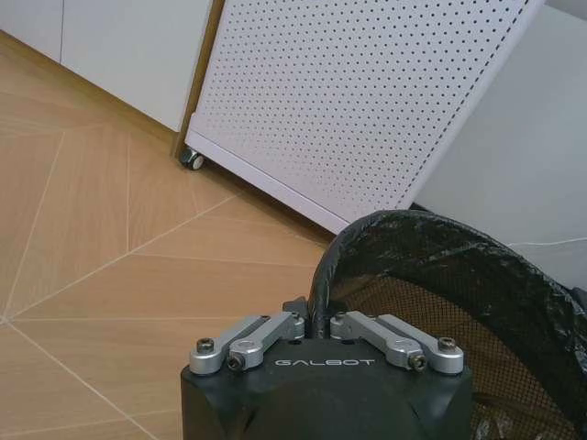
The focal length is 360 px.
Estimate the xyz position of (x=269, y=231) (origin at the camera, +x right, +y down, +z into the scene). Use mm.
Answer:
(-57, 14, 843)

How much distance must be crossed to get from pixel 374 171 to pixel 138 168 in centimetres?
53.9

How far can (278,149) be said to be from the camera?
815mm

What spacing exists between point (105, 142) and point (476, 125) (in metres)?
1.02

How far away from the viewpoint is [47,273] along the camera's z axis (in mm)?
522

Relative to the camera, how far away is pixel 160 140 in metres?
0.96

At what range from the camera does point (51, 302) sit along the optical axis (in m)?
0.49

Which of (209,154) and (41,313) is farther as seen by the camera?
(209,154)

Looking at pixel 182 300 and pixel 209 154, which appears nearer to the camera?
pixel 182 300

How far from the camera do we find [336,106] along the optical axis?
731 millimetres

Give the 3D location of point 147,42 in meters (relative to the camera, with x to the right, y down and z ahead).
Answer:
(-0.341, -0.425, 0.834)

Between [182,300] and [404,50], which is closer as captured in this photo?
[182,300]

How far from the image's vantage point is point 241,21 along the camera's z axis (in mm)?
744

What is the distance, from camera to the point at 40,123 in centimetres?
83.4

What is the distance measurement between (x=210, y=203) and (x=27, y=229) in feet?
1.18

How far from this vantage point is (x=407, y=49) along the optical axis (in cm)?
64.4

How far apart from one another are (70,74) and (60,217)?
61.7 cm
